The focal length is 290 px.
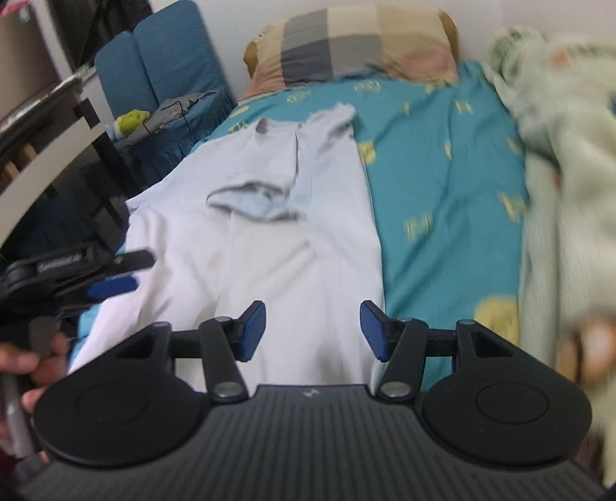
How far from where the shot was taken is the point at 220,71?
1.148m

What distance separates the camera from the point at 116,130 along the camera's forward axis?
3.331 feet

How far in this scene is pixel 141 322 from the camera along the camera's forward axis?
303mm

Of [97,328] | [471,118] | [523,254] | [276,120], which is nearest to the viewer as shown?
[523,254]

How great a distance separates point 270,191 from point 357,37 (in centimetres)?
72.1

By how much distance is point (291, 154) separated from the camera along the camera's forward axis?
0.460m

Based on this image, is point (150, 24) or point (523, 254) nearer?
point (523, 254)

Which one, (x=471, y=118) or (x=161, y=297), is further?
(x=471, y=118)

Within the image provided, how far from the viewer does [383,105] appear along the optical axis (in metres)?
0.596

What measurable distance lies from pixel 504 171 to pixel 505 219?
0.104 meters

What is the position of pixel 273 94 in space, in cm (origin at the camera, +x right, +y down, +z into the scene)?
(-12.3, -45.3, 81.1)

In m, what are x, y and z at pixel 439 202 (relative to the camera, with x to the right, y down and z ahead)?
(0.169, -0.050, 0.359)

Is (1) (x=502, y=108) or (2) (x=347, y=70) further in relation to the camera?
(2) (x=347, y=70)

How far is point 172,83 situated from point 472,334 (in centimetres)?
148.9

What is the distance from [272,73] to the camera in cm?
84.8

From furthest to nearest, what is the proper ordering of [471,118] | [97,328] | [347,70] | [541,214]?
1. [347,70]
2. [471,118]
3. [97,328]
4. [541,214]

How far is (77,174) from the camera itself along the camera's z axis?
1063 mm

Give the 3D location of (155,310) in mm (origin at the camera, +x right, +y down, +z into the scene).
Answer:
(-198, 88, 313)

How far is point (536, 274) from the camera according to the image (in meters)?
0.190

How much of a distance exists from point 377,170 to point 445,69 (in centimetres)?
55.8

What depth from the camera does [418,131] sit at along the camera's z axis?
49.9cm

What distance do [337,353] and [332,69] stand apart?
0.839 m

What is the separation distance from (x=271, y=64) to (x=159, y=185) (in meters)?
0.603
